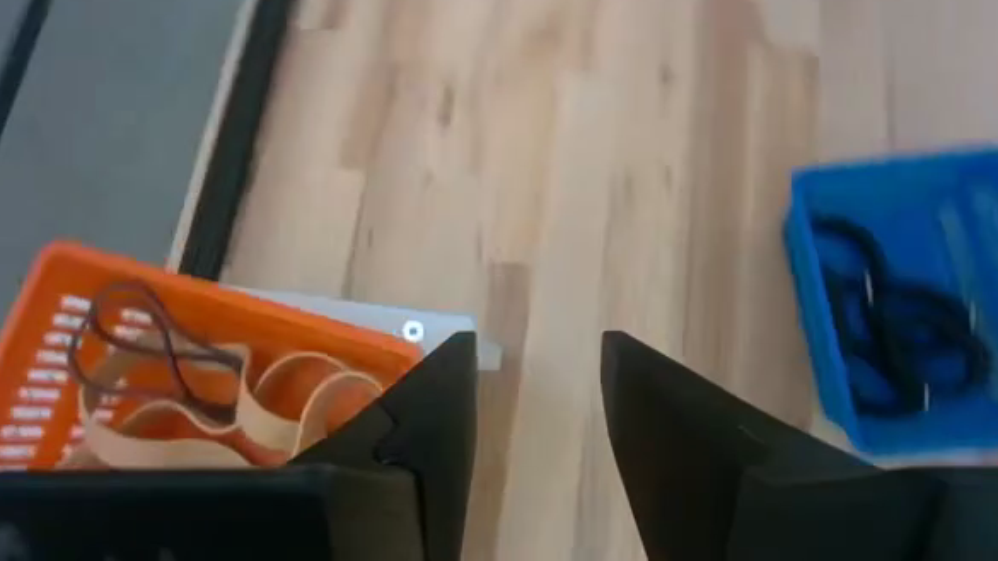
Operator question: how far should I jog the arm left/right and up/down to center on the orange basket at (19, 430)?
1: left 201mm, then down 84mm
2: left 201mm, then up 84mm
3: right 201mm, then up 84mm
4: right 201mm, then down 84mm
1: left 201mm, then down 84mm
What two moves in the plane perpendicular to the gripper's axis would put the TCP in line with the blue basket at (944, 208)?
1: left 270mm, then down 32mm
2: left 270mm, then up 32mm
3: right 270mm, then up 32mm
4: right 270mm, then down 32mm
4: right 270mm, then down 32mm
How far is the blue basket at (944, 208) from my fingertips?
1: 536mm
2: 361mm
2: 361mm
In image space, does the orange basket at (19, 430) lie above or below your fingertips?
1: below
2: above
1: below
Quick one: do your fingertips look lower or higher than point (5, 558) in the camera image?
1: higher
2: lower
1: higher
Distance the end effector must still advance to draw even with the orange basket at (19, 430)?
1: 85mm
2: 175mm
1: 85mm
